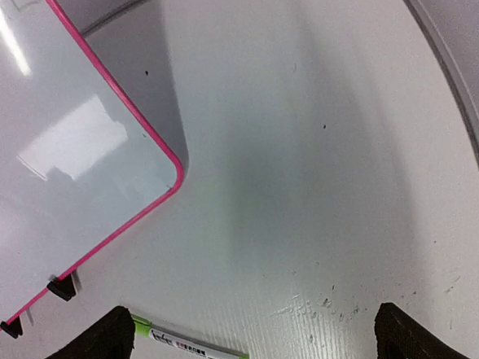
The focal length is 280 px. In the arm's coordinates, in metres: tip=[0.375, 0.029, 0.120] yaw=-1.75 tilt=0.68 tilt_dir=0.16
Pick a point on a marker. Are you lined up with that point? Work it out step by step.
Marker: pixel (189, 349)
Where the gripper would land if lowered vertically: (298, 273)
Offset right in the image ≈ -0.101 m
Offset up in the image ≈ -0.081 m
Image right, in the arm's axes = (cos(yaw), sin(yaw)) = (cos(-1.75), sin(-1.75)) = (-0.178, -0.984)
Image up, in the arm's axes = (-sin(yaw), cos(yaw)) = (0.984, -0.178)
Move = offset right × image right + offset up × image up = -0.101 × (-0.178, -0.984) + (-0.081) × (0.984, -0.178) = (-0.062, 0.114) m
New position = tip + move = (0.375, 0.029) + (-0.062, 0.114) = (0.313, 0.143) m
Distance to move = √((-0.062)² + 0.114²) = 0.130 m
Lined up (within 0.02 m)? 0.130 ≥ 0.02, so no
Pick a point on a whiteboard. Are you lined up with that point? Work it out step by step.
Whiteboard: pixel (73, 149)
Where the gripper would land if lowered vertically: (298, 273)
Offset right in the image ≈ -0.168 m
Offset up in the image ≈ 0.097 m
Image right, in the arm's axes = (cos(yaw), sin(yaw)) = (cos(-1.75), sin(-1.75)) = (-0.178, -0.984)
Image up, in the arm's axes = (-sin(yaw), cos(yaw)) = (0.984, -0.178)
Move = offset right × image right + offset up × image up = -0.168 × (-0.178, -0.984) + 0.097 × (0.984, -0.178) = (0.125, 0.148) m
New position = tip + move = (0.375, 0.029) + (0.125, 0.148) = (0.500, 0.177) m
Distance to move = √(0.125² + 0.148²) = 0.194 m
Lined up (within 0.02 m)? 0.194 ≥ 0.02, so no
